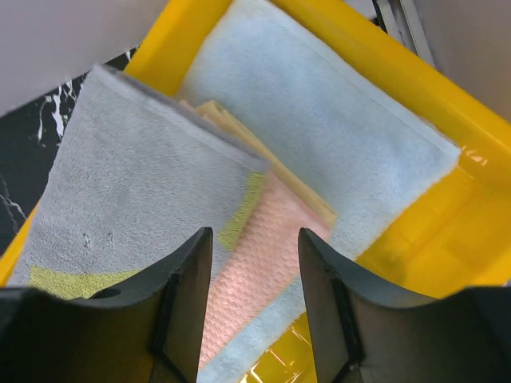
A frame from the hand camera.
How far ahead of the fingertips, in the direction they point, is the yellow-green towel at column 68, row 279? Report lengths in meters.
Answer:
Approx. 0.010 meters
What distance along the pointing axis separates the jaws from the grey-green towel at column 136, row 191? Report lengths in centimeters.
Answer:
Approx. 4.7 centimeters
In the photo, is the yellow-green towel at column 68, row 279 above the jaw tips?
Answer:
Nope
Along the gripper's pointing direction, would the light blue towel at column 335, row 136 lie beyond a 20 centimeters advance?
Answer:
Nope
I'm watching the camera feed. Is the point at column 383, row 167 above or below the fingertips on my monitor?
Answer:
Above
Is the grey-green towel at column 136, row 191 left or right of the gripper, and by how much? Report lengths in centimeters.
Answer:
7.5 centimeters to the left
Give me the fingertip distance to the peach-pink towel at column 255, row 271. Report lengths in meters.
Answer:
Approx. 0.044 meters
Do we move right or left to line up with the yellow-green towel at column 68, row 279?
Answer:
Left
